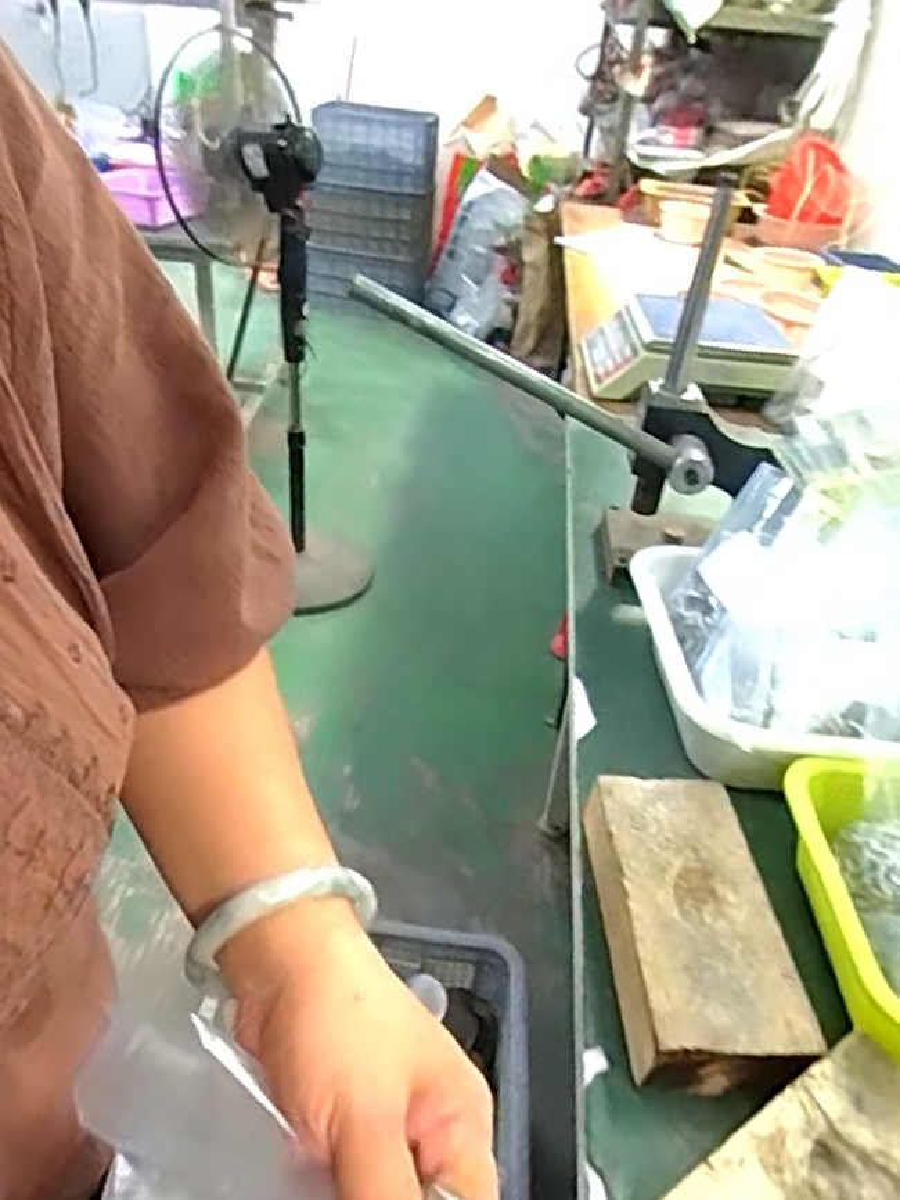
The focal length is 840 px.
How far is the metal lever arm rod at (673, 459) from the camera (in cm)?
74.4
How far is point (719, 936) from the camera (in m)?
0.470
